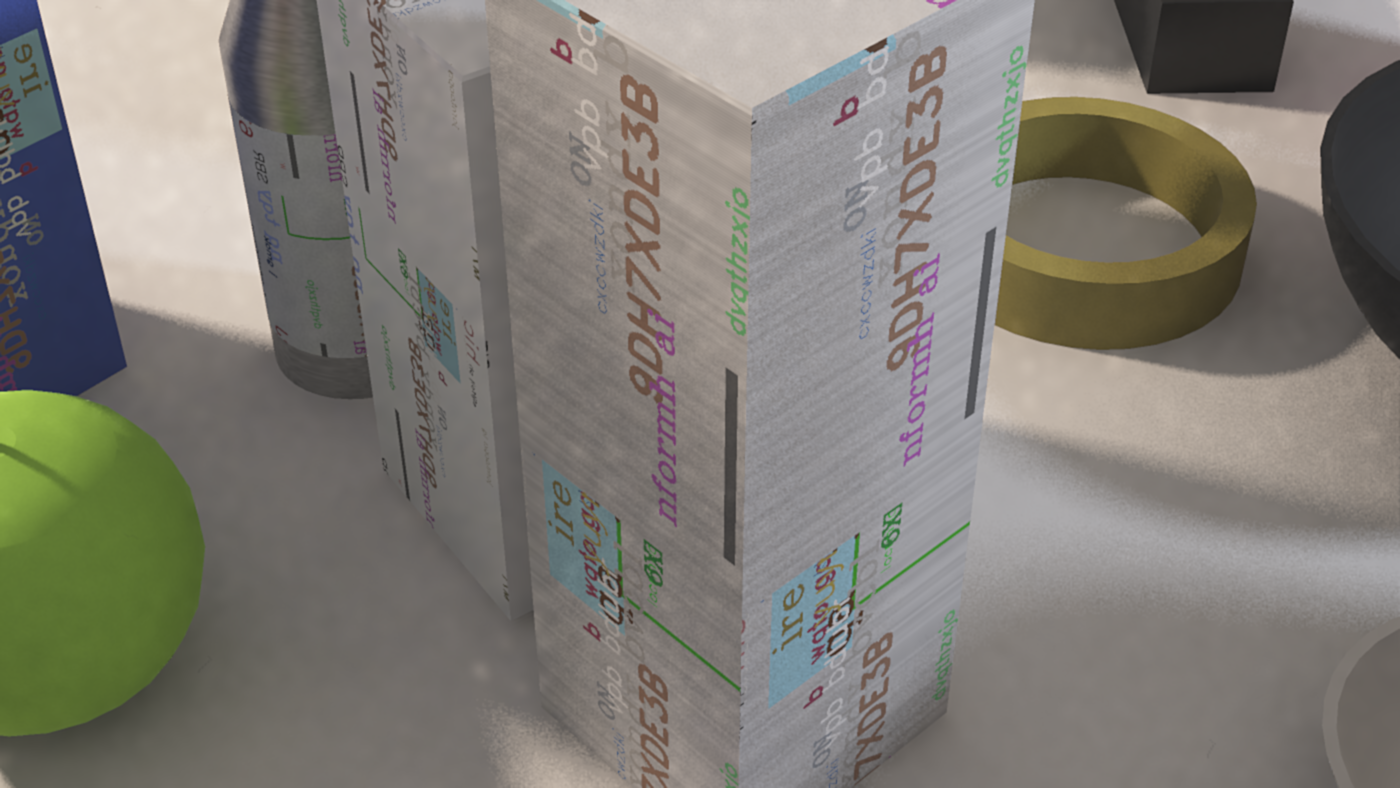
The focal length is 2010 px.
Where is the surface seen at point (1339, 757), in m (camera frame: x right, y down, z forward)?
(0.136, 0.077, 0.428)

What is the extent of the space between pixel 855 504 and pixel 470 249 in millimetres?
99

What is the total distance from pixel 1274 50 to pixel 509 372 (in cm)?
33.8

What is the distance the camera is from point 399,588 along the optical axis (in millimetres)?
503

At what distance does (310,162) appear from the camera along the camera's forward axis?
1.658ft

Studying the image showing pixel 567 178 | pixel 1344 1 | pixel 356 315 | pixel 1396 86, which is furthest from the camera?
pixel 1344 1

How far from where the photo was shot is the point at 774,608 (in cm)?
38.9

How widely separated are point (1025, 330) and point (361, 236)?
20.1 cm

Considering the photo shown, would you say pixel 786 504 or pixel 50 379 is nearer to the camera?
pixel 786 504

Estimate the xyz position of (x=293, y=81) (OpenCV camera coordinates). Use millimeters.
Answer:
(-99, -76, 490)

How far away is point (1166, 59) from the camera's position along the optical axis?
2.184ft

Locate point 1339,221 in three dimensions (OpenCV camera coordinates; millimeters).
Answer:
(167, -45, 524)

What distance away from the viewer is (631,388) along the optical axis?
14.69 inches

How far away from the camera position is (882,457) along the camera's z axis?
1.278 ft

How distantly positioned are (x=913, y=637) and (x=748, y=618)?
6.8 cm

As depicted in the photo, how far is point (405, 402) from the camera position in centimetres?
49.7

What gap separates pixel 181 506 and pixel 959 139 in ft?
0.671

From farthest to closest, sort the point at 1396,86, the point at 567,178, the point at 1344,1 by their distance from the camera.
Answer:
the point at 1344,1
the point at 1396,86
the point at 567,178

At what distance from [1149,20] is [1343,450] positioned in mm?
190

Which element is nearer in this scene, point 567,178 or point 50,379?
point 567,178

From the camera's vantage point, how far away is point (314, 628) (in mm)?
493

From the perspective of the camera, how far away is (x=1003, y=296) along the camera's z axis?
57.4 centimetres
